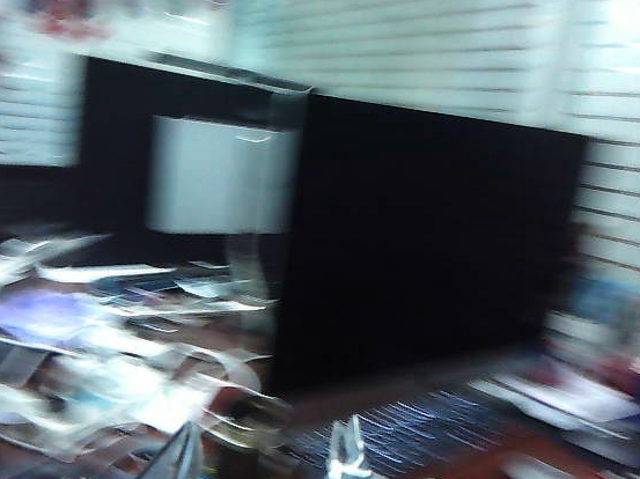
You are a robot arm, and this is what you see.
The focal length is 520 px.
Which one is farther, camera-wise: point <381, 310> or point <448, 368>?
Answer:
point <448, 368>
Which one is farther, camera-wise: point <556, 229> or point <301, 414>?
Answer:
point <556, 229>
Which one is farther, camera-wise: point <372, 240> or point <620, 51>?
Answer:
point <620, 51>
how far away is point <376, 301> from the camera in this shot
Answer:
about 71.4 centimetres
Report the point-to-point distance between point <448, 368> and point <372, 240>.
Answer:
about 30.0 centimetres
